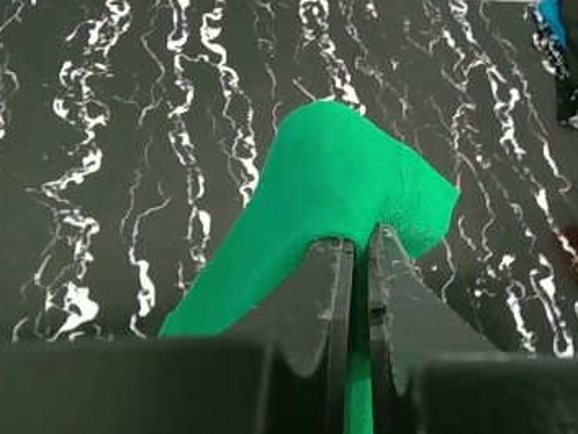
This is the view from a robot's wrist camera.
From the viewpoint of this photo, the surface at (133, 310) is 22.3 inches away.
The surface at (326, 27) appears at a camera distance of 31.2 inches.
Seen from the camera, the green cloth at (329, 182) lies at a depth of 6.0 inches.
Of the surface at (216, 95) and the surface at (74, 274), the one sitting further away is the surface at (216, 95).
Along the camera's viewing axis, the surface at (496, 53) is 32.1 inches out.
